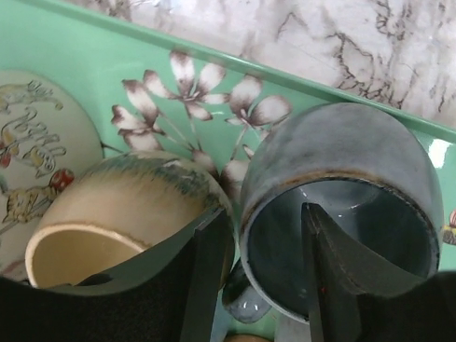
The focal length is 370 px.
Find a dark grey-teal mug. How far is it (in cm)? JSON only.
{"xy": [345, 157], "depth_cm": 12.4}
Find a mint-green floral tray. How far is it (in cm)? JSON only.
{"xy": [154, 89], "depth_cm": 22.1}
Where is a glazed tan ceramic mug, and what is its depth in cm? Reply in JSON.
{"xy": [135, 198], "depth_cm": 16.8}
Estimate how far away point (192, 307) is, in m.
0.092
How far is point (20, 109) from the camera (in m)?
0.197
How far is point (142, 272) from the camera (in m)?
0.079
